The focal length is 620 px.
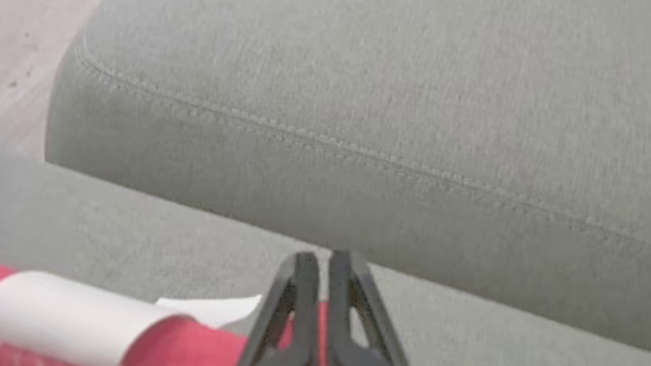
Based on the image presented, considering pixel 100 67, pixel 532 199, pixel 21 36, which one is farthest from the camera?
pixel 21 36

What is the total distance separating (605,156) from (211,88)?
24.5 cm

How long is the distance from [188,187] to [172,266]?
14.7 centimetres

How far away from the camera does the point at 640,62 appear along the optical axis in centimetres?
43.0

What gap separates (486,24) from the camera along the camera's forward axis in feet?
1.427

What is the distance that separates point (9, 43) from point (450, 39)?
31.60 inches

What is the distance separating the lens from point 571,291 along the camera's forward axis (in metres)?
0.363

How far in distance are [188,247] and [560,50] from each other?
290 millimetres

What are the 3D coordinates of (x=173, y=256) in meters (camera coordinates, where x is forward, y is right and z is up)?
(0.268, -0.067, -0.032)

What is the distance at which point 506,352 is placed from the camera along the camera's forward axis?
257 millimetres

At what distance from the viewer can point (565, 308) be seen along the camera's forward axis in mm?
366

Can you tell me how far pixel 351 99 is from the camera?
0.390 meters

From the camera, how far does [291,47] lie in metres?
0.410

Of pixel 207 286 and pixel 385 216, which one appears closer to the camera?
pixel 207 286

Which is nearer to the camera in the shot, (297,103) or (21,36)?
(297,103)

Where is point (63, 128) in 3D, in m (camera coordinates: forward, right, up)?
(0.429, -0.182, 0.038)

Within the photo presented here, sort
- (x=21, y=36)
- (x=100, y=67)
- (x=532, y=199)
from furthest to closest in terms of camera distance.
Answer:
1. (x=21, y=36)
2. (x=100, y=67)
3. (x=532, y=199)

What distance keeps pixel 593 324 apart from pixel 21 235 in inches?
12.40

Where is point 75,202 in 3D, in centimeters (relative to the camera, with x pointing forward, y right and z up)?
(29.3, -12.0, -0.9)

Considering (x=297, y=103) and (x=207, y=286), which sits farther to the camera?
(x=297, y=103)

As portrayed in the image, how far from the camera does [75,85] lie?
0.418 metres

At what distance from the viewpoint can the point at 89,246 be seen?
26.4 cm

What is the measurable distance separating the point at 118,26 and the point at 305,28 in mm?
129
